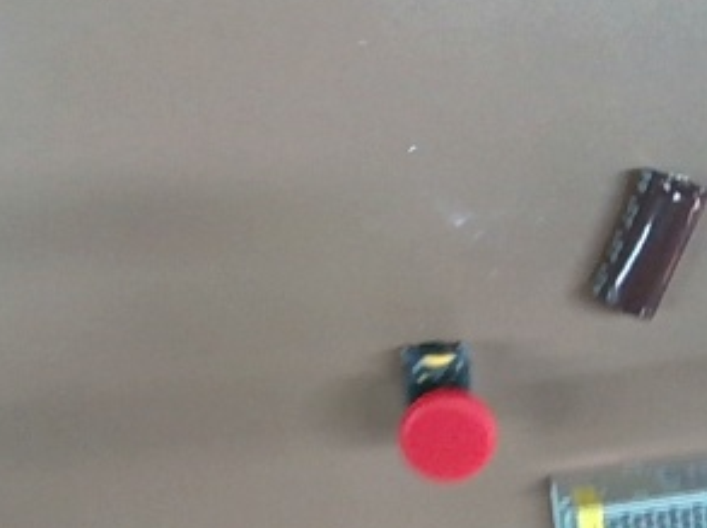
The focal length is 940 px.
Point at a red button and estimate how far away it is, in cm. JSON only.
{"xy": [447, 435], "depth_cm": 37.0}
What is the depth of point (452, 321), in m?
0.436
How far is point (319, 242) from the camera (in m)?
0.431
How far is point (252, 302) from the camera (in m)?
0.440
